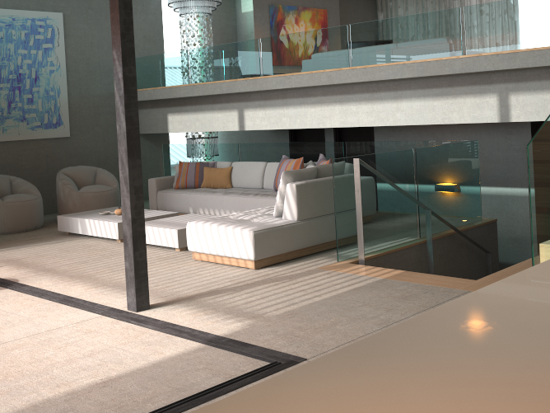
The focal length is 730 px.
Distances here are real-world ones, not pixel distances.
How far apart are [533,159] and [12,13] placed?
897 cm

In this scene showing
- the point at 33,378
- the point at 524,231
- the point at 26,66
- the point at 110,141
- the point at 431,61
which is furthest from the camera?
the point at 110,141

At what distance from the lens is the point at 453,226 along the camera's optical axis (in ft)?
26.2

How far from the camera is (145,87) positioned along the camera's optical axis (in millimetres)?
12581

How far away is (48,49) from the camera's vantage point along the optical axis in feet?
38.7

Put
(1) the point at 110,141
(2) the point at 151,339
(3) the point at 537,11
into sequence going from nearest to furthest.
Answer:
(2) the point at 151,339
(3) the point at 537,11
(1) the point at 110,141

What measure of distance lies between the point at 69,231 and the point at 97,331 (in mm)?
4561

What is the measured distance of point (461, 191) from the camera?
851cm

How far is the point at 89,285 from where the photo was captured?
6675 mm

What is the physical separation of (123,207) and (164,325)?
0.97 meters

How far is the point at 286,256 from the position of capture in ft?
23.4

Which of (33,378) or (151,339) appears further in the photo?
(151,339)

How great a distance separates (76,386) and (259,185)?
20.2 feet

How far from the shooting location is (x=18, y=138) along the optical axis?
37.9 ft

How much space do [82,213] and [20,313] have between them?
3982 millimetres

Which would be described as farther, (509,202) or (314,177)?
(509,202)

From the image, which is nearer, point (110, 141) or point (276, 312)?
point (276, 312)

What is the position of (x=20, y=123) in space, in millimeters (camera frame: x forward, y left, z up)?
(11544, 4004, 1316)

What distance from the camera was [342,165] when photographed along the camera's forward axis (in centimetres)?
697

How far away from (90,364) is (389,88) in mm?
5644

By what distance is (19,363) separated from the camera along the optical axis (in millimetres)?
4733

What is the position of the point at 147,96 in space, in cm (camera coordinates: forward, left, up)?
(1221, 214, 184)

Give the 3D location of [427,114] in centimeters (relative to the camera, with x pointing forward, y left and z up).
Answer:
(867, -185, 110)
